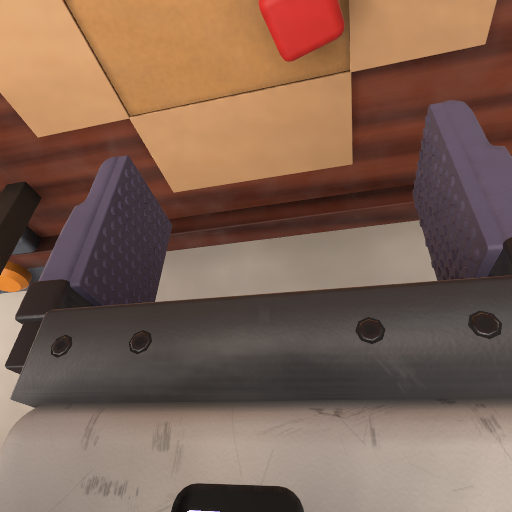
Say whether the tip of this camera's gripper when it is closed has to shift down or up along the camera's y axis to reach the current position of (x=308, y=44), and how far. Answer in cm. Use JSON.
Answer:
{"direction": "up", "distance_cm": 12.4}

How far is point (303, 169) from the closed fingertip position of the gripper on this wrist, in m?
0.302

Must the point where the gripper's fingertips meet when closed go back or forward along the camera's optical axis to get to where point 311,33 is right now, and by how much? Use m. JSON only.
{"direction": "forward", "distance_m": 0.126}

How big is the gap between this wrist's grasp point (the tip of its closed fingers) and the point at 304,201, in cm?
33.6

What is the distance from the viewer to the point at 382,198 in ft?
1.412

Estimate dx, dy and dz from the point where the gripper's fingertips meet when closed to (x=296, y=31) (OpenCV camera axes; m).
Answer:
(0.021, -0.130, 0.126)

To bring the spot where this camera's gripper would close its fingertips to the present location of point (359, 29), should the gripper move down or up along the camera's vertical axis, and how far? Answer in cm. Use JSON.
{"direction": "up", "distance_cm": 15.6}

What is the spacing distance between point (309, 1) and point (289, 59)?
0.040 meters

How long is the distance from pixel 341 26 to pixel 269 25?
0.166 feet

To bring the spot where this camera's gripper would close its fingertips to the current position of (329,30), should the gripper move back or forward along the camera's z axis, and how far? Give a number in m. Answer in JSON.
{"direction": "forward", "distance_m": 0.125}

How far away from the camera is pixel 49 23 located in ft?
0.973

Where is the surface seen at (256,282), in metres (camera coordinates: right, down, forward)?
(0.001, 0.061, 0.831)

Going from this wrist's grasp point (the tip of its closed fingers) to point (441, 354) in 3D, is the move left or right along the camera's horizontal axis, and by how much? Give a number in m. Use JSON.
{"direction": "right", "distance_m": 0.022}

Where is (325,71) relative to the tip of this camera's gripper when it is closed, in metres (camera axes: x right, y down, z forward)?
(0.056, -0.138, 0.197)

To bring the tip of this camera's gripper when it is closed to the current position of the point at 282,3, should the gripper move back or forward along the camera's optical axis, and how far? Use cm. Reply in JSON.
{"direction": "forward", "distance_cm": 11.2}

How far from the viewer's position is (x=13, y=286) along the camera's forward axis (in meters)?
0.558

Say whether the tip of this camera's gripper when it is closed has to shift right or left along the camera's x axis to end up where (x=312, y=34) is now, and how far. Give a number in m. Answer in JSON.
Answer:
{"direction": "right", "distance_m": 0.033}

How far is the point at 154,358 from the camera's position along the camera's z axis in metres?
0.068

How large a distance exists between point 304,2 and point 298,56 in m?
0.035

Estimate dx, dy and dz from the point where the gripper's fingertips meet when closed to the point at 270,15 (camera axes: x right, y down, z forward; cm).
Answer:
(0.3, -13.6, 11.8)
